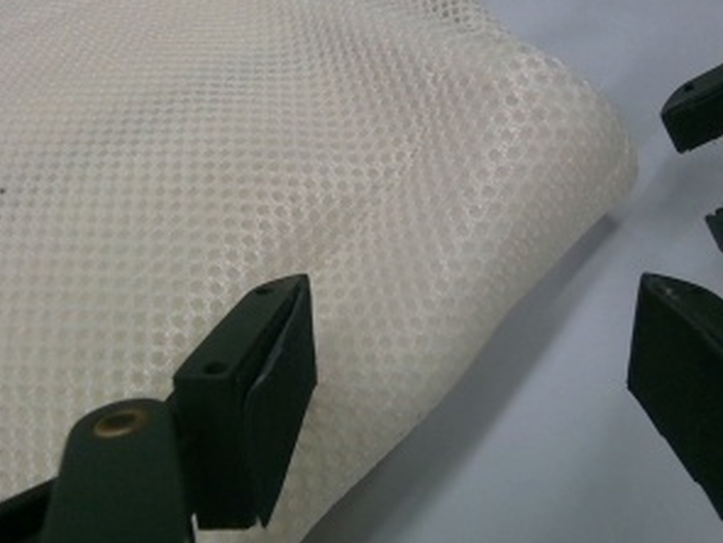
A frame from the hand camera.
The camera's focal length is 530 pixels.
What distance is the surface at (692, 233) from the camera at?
Approx. 187 millimeters
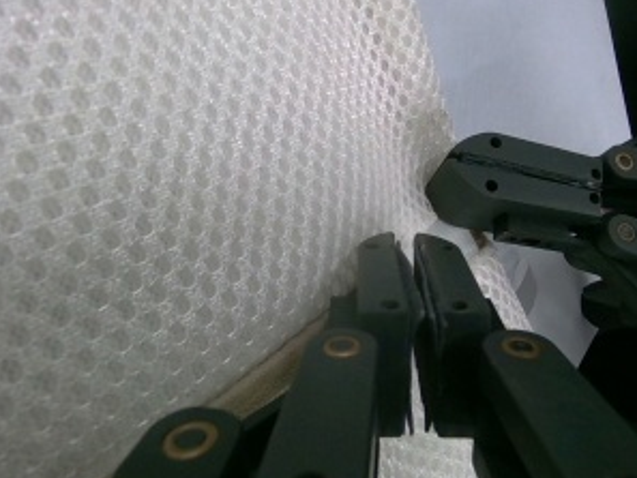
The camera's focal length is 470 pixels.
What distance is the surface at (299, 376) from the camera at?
Approx. 64 millimeters
